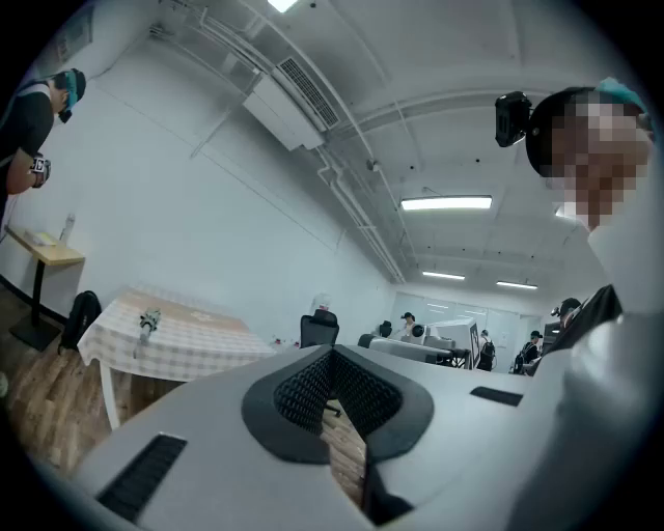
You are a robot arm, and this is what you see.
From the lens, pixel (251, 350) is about 0.83 metres away.
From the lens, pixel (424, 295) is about 4.69 metres away.
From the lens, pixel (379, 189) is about 2.90 metres away.
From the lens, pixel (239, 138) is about 1.40 metres away.
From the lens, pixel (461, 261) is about 3.93 metres away.
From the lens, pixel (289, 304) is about 2.24 metres away.
